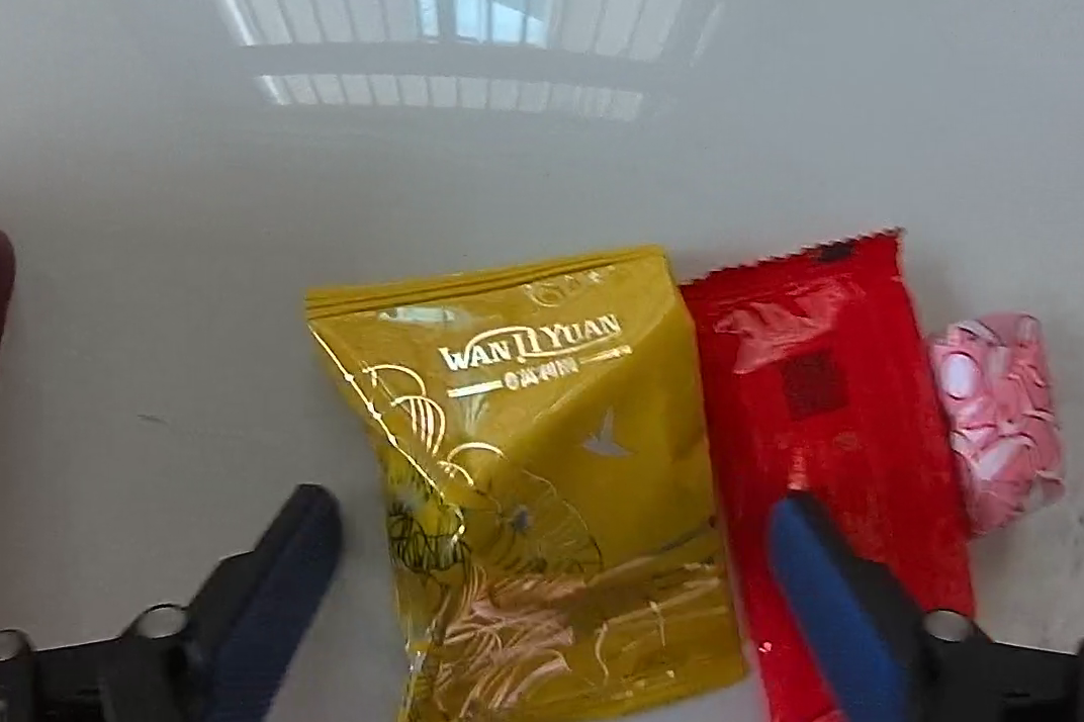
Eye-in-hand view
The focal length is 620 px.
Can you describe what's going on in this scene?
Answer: A yellow packet, a red packet and a small pink wrapped item lie side by side on a shiny pale surface. Two dark gripper fingers with blue pads reach in from the bottom, and part of a dark red object shows at the left edge. Bright light is reflected in the surface near the top.
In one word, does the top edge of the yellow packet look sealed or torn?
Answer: Sealed
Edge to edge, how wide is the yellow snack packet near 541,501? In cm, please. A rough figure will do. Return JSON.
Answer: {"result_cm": 6}
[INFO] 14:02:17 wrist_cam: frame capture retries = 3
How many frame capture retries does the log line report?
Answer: 3 retries
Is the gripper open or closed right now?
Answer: It's open
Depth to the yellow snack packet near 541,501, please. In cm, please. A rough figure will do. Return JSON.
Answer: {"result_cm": 10}
